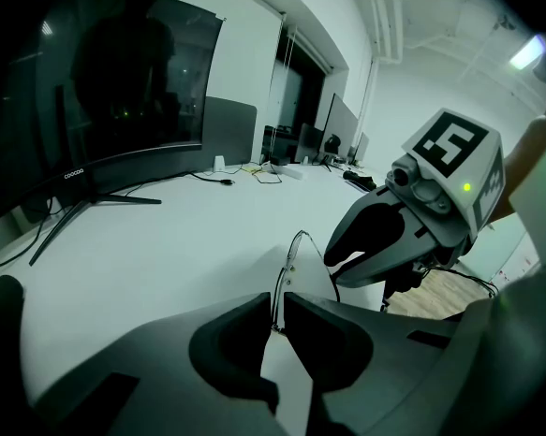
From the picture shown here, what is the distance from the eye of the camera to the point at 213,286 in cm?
15.9

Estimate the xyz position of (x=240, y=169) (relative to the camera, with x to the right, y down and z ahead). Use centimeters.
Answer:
(-13.8, -20.5, 57.8)

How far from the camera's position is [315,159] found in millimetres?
1025

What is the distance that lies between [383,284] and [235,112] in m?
0.649

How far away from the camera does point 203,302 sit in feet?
0.459

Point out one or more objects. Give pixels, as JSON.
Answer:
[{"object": "glasses", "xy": [294, 249]}]

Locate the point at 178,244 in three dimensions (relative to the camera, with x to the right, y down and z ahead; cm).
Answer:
(-15.3, 4.1, 20.2)

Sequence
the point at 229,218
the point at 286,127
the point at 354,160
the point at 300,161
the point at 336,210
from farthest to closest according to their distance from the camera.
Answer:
the point at 354,160, the point at 286,127, the point at 300,161, the point at 336,210, the point at 229,218

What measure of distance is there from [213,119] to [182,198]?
0.973 ft

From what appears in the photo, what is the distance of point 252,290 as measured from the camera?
0.542 feet

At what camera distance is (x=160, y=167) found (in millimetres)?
365

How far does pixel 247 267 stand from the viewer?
0.195 meters

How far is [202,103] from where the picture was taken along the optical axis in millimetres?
291

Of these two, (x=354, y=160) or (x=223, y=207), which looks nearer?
(x=223, y=207)

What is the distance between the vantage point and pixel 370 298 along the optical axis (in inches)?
6.64

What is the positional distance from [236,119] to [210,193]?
1.046 feet

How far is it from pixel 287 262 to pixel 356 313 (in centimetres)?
15.8

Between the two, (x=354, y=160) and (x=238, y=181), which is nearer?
(x=238, y=181)
